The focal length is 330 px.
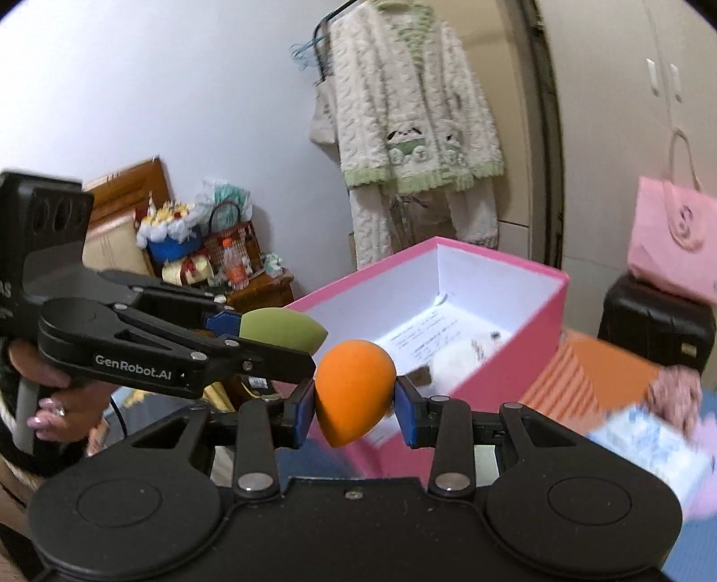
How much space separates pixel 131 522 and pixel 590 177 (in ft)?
3.549

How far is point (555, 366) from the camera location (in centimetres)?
34.7

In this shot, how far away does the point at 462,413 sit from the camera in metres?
0.090

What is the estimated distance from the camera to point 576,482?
48 mm

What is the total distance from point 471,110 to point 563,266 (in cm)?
58.5

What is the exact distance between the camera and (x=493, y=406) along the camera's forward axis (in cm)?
27.4

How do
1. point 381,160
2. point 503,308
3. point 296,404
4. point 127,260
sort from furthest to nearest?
point 127,260 → point 381,160 → point 503,308 → point 296,404

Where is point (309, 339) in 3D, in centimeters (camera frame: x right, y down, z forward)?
(-2.5, 1.6, 19.4)

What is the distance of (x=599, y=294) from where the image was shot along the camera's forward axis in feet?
2.794

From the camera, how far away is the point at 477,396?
24.1 cm

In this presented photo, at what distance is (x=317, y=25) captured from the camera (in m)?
1.088

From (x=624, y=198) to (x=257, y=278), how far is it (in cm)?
121.4

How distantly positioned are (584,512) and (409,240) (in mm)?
1579

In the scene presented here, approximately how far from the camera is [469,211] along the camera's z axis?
1147mm

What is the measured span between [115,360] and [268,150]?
55.18 inches

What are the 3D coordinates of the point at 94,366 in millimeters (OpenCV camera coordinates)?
(-107, 23, 108)

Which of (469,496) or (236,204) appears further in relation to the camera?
(236,204)

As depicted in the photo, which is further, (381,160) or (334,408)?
(381,160)

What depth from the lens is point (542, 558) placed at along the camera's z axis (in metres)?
0.033

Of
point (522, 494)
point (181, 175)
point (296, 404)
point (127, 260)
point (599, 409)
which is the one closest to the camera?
point (522, 494)

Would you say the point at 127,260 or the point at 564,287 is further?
the point at 127,260

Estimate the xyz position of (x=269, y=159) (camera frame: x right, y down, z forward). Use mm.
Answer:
(-357, -656, 1307)

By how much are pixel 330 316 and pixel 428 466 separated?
0.687ft
